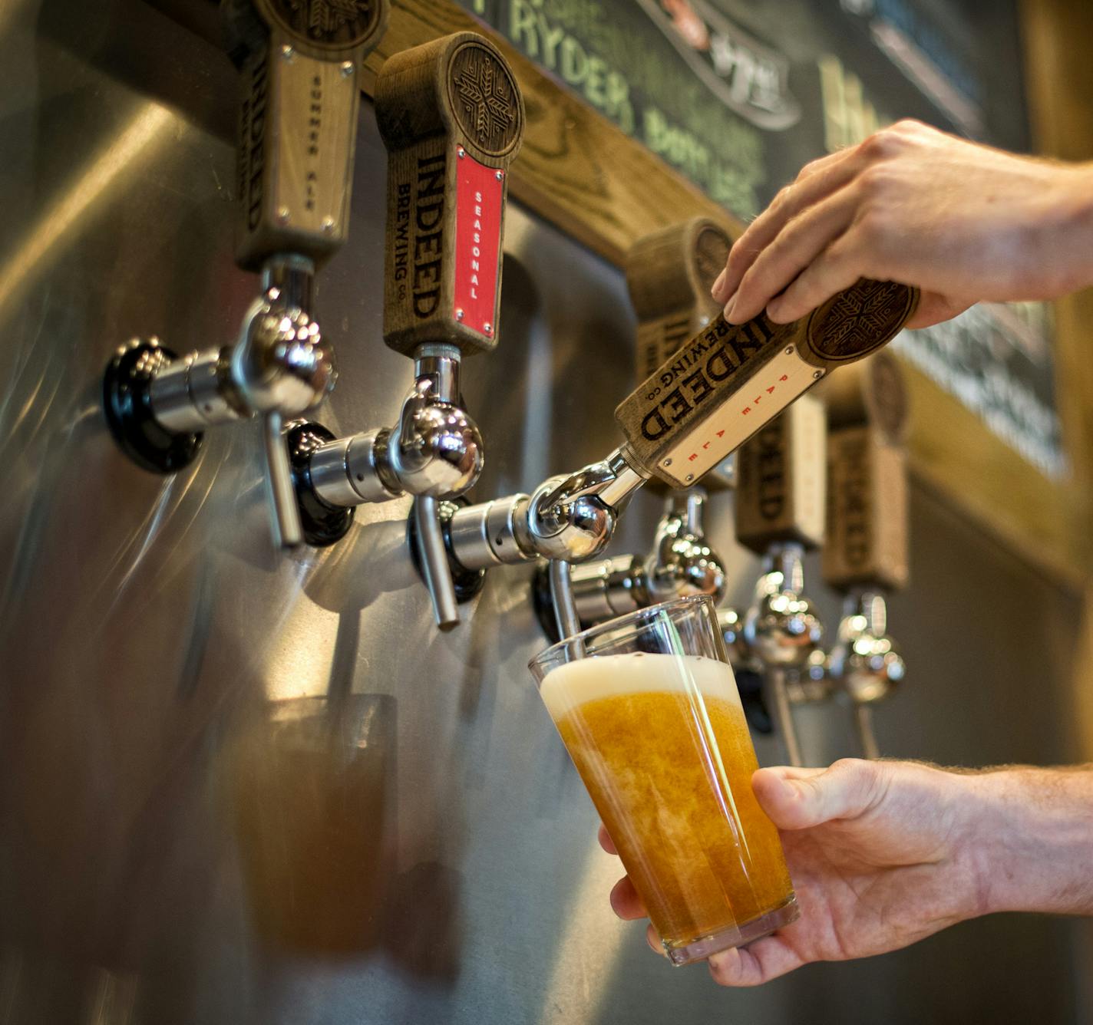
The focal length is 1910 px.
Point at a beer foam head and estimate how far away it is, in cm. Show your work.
Location: (635, 680)
Endpoints: (539, 689), (731, 673)
Span in the image = sqrt((731 - 539)^2 + (689 - 673)^2) = 193 px
Actual span: about 8.2 cm
Distance = focal length * actual span / span in the image = 1910 * 8.2 / 193 = 81.2 cm
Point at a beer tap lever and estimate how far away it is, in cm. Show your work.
Location: (428, 298)
Endpoints: (437, 622), (468, 32)
Span in the image = sqrt((468 - 437)^2 + (622 - 32)^2) = 591 px
Actual span: about 26.1 cm
Distance = focal length * actual span / span in the image = 1910 * 26.1 / 591 = 84.4 cm
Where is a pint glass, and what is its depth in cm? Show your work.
Location: (671, 772)
Endpoints: (615, 622), (737, 943)
Span in the image = sqrt((737 - 615)^2 + (943 - 622)^2) = 343 px
Actual span: about 14.6 cm
Distance = focal length * actual span / span in the image = 1910 * 14.6 / 343 = 81.3 cm
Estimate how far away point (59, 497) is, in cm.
80.5
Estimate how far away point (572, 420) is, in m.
1.10
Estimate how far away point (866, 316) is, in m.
0.86
